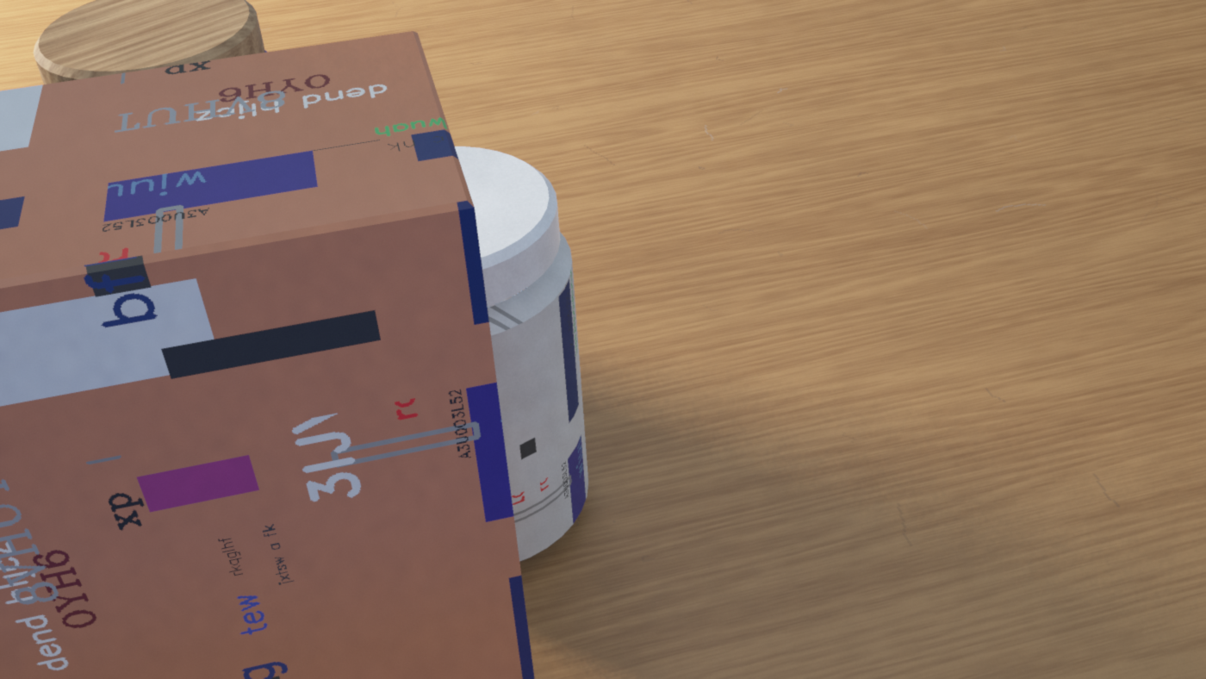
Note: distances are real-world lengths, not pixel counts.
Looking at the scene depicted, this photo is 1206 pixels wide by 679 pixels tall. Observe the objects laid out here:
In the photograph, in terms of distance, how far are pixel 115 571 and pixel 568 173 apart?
0.374 meters

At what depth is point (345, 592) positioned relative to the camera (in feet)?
0.665

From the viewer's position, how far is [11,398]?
166 mm

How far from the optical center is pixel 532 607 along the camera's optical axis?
1.159ft

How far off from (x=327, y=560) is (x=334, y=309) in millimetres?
48

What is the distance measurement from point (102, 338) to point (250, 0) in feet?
1.951

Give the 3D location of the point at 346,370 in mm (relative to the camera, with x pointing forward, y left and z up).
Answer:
(177, 36, -4)

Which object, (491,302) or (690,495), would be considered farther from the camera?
(690,495)

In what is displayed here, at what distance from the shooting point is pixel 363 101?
0.190 meters

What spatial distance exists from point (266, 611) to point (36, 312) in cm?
6.5

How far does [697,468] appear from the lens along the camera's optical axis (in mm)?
395

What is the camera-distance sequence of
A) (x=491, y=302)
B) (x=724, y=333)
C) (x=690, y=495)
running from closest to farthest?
(x=491, y=302) → (x=690, y=495) → (x=724, y=333)

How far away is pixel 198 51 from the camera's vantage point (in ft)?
1.186

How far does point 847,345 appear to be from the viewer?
44.0 cm

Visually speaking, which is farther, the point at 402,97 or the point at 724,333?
the point at 724,333

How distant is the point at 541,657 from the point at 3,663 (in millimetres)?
168

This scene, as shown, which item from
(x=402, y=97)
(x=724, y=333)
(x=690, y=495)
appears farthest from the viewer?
(x=724, y=333)

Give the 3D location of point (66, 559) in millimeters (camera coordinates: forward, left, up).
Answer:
(184, 79, -32)

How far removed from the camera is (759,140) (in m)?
0.558

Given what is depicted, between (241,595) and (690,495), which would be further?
(690,495)

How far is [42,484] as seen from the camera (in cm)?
17.5

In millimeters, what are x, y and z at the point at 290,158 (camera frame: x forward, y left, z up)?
(177, 44, 26)

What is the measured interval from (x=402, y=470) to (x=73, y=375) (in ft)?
0.161
